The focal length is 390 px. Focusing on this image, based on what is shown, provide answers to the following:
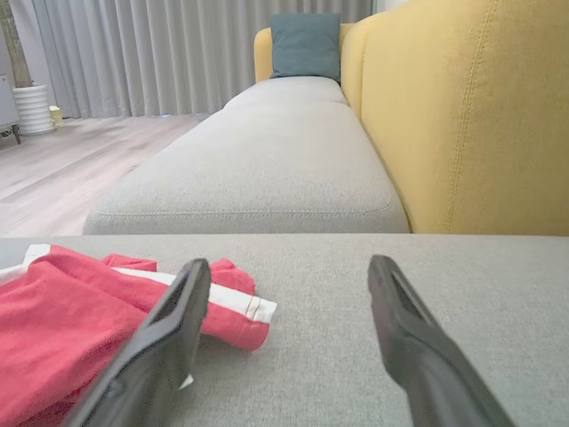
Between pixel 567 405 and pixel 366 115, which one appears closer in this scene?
pixel 567 405

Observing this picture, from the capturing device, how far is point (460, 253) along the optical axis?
15.34 inches

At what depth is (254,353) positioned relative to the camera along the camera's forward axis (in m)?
0.258

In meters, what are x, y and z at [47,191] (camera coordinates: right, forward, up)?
(-1.112, 1.839, 0.100)

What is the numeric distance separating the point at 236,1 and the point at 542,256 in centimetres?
365.4

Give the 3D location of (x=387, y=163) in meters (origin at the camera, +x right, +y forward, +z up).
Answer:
(0.233, 0.902, 0.113)

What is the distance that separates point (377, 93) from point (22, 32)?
354.2 cm

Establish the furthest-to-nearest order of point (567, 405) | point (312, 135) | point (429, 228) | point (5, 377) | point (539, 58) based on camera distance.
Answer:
point (312, 135)
point (429, 228)
point (539, 58)
point (567, 405)
point (5, 377)

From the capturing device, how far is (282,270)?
36.1 cm

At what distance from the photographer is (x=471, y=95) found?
50.0cm

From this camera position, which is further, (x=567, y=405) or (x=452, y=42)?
(x=452, y=42)

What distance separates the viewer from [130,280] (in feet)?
0.765

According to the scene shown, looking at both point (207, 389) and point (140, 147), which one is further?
point (140, 147)

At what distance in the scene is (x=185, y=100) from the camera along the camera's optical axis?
377.1cm

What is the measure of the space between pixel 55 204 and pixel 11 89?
1739mm

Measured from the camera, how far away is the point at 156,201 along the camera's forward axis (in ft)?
2.161

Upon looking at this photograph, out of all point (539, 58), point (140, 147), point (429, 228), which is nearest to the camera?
point (539, 58)

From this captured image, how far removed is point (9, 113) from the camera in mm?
2808

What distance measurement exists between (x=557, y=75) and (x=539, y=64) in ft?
0.085

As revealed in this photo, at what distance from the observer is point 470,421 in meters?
0.061

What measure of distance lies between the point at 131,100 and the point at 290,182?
3602mm

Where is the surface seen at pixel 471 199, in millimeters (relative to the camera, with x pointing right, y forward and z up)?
(255, 539, 18)

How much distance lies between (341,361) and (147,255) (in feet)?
0.808
